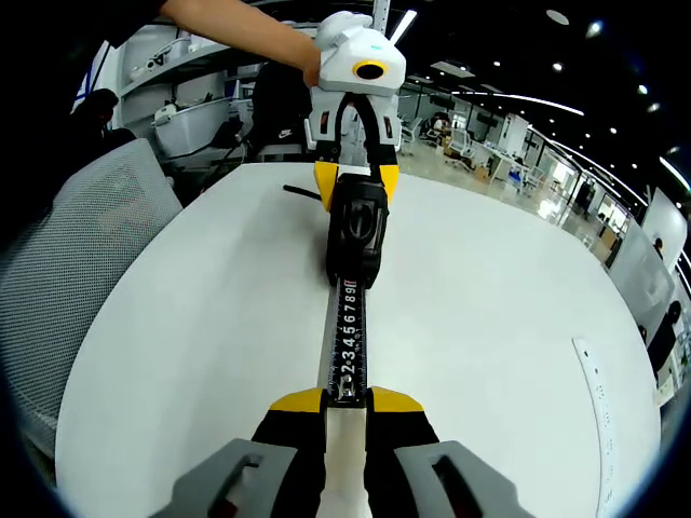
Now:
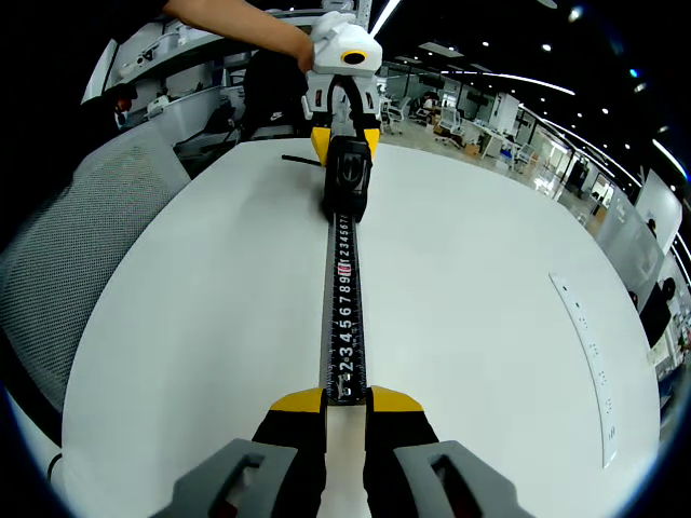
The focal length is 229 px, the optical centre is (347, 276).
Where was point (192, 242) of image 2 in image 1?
[172, 299]
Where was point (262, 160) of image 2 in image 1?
[263, 188]
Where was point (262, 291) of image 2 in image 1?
[249, 386]
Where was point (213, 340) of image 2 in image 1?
[194, 438]
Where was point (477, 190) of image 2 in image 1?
[499, 231]
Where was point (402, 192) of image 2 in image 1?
[420, 239]
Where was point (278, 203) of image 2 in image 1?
[273, 253]
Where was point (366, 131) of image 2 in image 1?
[383, 168]
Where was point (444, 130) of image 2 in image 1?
[454, 151]
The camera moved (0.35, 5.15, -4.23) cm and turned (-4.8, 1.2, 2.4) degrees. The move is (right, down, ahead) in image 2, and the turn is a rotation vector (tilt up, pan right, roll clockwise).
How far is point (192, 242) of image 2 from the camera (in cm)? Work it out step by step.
Same point in image 1: (172, 299)
Lens distortion: too large to triangulate
Depth by eye ≈ 20.6 cm
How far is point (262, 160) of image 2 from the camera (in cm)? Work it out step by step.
Same point in image 1: (263, 188)
Lens distortion: too large to triangulate
Depth by eye ≈ 37.7 cm
